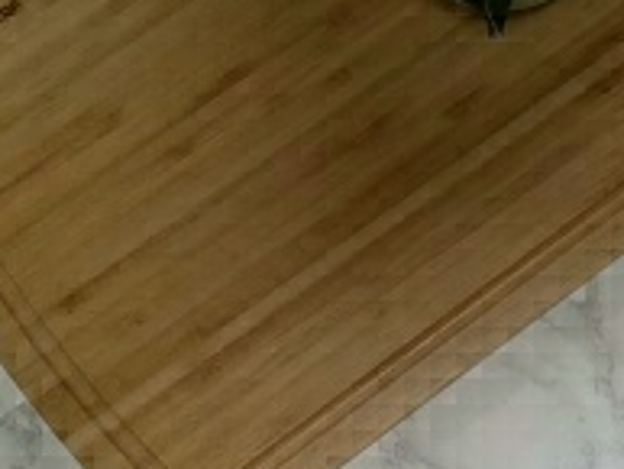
<question>Camera-to-spot at <308, 130> range?
[a] 29.3 cm [b] 68.6 cm [c] 44.8 cm [d] 19.1 cm</question>
<answer>c</answer>
<question>How far back from the lens is the spot at <399, 373>?
[a] 42.8 cm [b] 14.7 cm [c] 25.0 cm</question>
<answer>a</answer>
<question>Guess how far the spot at <480, 108> is from the lens.
[a] 43.7 cm [b] 11.1 cm [c] 22.0 cm</question>
<answer>a</answer>
<question>Please tell me the depth of the spot at <535, 396> as seen from the camera.
[a] 19.7 cm [b] 43.0 cm</question>
<answer>b</answer>
<question>Compute the depth of the spot at <573, 240> in camera coordinates.
[a] 42.6 cm [b] 17.3 cm [c] 66.8 cm [d] 27.1 cm</question>
<answer>a</answer>
<question>Depth to the spot at <312, 33>, please.
[a] 45.5 cm [b] 26.1 cm</question>
<answer>a</answer>
<question>Quick one: depth of the spot at <447, 247>?
[a] 43.1 cm [b] 94.2 cm</question>
<answer>a</answer>
